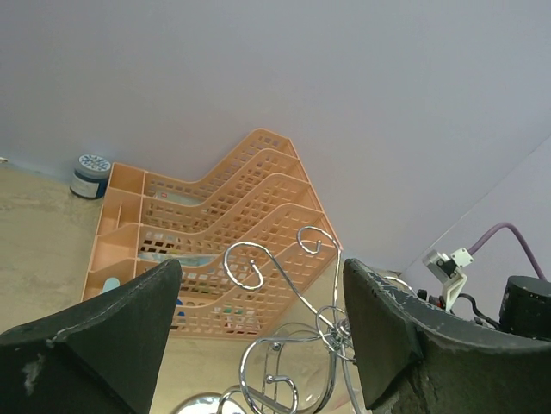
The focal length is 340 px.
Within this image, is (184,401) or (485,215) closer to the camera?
(184,401)

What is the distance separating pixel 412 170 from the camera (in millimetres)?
862

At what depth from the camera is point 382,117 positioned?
2.459 feet

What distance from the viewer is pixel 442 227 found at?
103.1 centimetres

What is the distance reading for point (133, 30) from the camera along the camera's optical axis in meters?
0.560

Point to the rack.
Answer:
(331, 323)

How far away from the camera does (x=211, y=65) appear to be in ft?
2.026

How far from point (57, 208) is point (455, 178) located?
0.946 meters

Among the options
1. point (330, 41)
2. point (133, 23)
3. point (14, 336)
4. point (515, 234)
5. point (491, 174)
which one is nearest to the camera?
point (14, 336)

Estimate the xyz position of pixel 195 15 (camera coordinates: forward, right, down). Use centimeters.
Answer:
(56.1, -14.4, -32.9)

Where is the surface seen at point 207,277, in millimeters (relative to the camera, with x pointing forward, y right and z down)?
(603, -129, 121)

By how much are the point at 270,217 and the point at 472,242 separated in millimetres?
714

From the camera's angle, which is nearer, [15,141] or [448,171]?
[15,141]

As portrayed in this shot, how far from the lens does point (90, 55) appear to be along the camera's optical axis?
1.878 feet

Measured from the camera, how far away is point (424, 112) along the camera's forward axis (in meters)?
0.759

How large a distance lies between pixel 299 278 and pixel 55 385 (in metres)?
0.479

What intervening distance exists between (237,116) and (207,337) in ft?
1.417

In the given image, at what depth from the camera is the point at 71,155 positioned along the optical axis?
68.0cm
